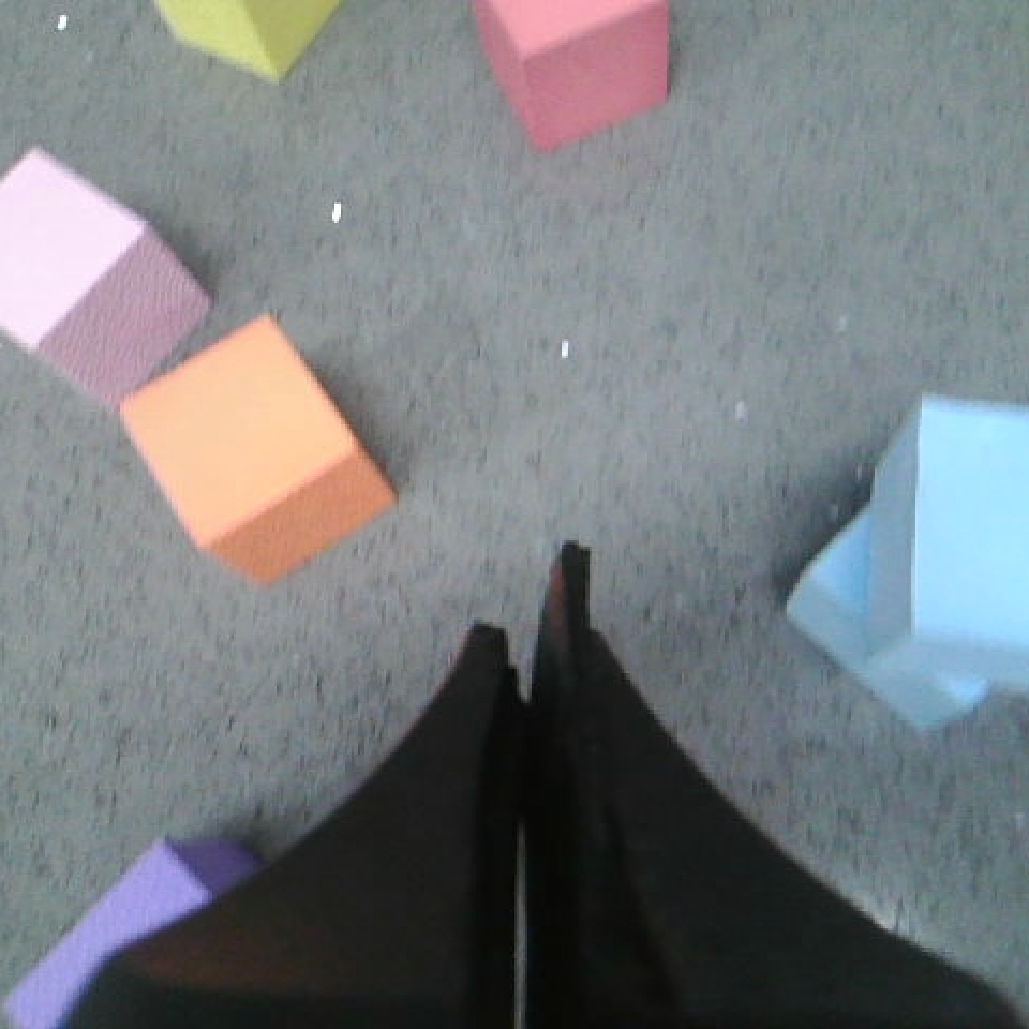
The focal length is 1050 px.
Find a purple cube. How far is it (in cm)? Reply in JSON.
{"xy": [65, 269], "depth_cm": 37.4}
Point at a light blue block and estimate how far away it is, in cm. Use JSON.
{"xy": [1023, 519], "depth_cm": 25.3}
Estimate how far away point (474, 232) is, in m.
0.435
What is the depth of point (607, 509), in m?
0.387
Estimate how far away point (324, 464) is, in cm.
33.8
